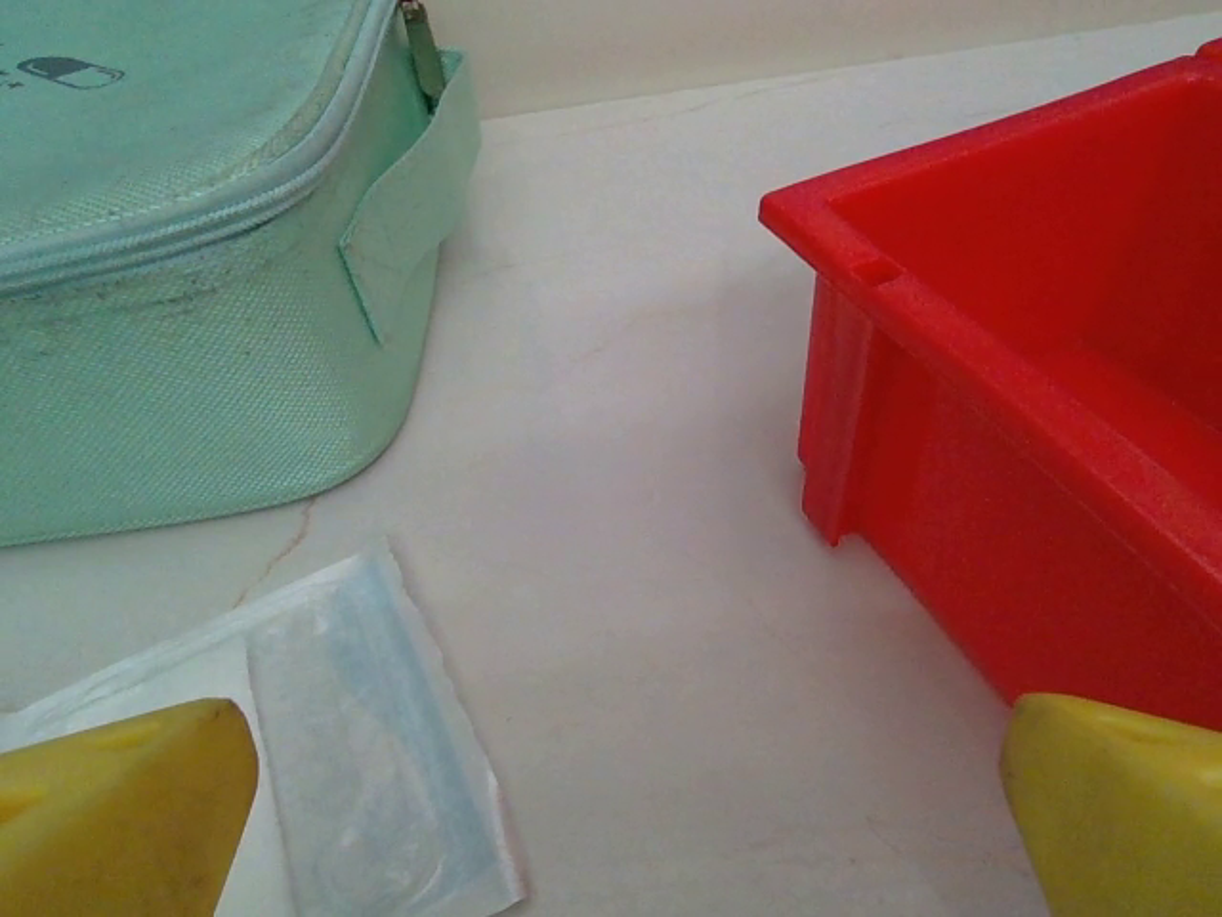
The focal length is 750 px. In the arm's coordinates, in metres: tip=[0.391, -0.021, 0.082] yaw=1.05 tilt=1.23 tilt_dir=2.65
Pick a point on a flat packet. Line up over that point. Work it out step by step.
Flat packet: at (365, 747)
Going straight down, the gripper lands at: (657, 890)
Error right in the image ≈ -0.063 m
Error up in the image ≈ 0.029 m
Image right, in the arm's axes = (cos(yaw), sin(yaw)) = (cos(1.05), sin(1.05)) = (0.498, 0.867)
Image up, in the arm's axes = (-sin(yaw), cos(yaw)) = (-0.867, 0.498)
Move = error right × image right + error up × image up = -0.063 × (0.498, 0.867) + 0.029 × (-0.867, 0.498) = (-0.057, -0.040) m
Goal = tip + move = (0.391, -0.021) + (-0.057, -0.040) = (0.334, -0.061) m
Length of the move = √((-0.057)² + (-0.040)²) = 0.070 m
Lined up already (within 0.02 m)? 0.070 ≥ 0.02, so no
